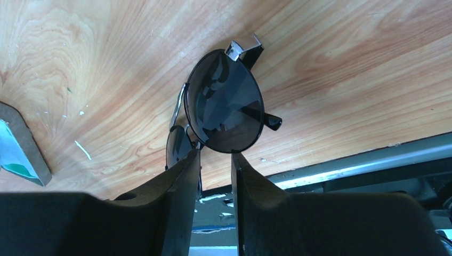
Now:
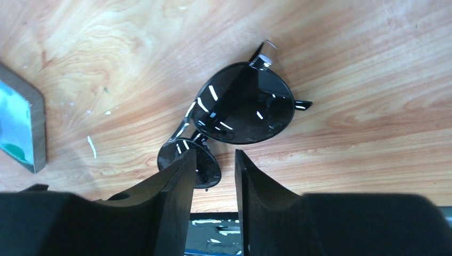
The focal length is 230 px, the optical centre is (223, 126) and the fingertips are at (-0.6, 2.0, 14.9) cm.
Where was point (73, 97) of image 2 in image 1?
[45, 105]
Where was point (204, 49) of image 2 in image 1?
[142, 19]
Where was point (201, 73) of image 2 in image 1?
[149, 47]
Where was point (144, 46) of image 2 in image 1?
[83, 32]
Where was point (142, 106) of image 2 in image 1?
[108, 99]
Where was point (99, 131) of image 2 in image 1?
[83, 132]
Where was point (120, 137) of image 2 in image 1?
[103, 134]
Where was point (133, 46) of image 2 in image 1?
[73, 35]
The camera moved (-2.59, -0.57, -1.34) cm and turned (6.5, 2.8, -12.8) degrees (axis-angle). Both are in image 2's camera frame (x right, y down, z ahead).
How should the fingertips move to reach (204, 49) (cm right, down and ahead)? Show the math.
Same point in image 1: (142, 19)
Lens distortion: small
With the camera's turn undone = (142, 19) rotated by (-6.5, -2.8, 12.8) degrees = (156, 32)
Disparity in x = 156 - 204 = -48 px
Pixels from centre = 156 - 223 = -67 px
Depth = (focal length × move right - pixels from centre × move ahead) / disparity = (230 × (-2.59) - (-67) × (-1.34)) / (-48) = (-595.7 - 89.78) / (-48) = -685.48 / (-48) = 14.3 cm
Right of the camera = (x - centre x) × depth / focal length = (204 - 223) × 14.3 / 230 = -1.2 cm
Down from the camera = (y - centre y) × depth / focal length = (49 - 126) × 14.3 / 230 = -4.8 cm
Offset = (right, down, depth) - fingertips = (-1.2, -4.8, 14.3) - (-0.6, 2.0, 14.9) = (-0.6, -6.8, -0.6) cm
Is that point where the fingertips would close? no
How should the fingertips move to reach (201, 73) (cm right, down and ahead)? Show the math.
Same point in image 1: (149, 47)
Lens distortion: small
With the camera's turn undone = (149, 47) rotated by (-6.5, -2.8, 12.8) degrees = (156, 59)
Disparity in x = 156 - 201 = -45 px
Pixels from centre = 156 - 223 = -67 px
Depth = (focal length × move right - pixels from centre × move ahead) / disparity = (230 × (-2.59) - (-67) × (-1.34)) / (-45) = (-595.7 - 89.78) / (-45) = -685.48 / (-45) = 15.2 cm
Right of the camera = (x - centre x) × depth / focal length = (201 - 223) × 15.2 / 230 = -1.5 cm
Down from the camera = (y - centre y) × depth / focal length = (73 - 126) × 15.2 / 230 = -3.5 cm
Offset = (right, down, depth) - fingertips = (-1.5, -3.5, 15.2) - (-0.6, 2.0, 14.9) = (-0.9, -5.5, 0.3) cm
Is that point where the fingertips would close? no
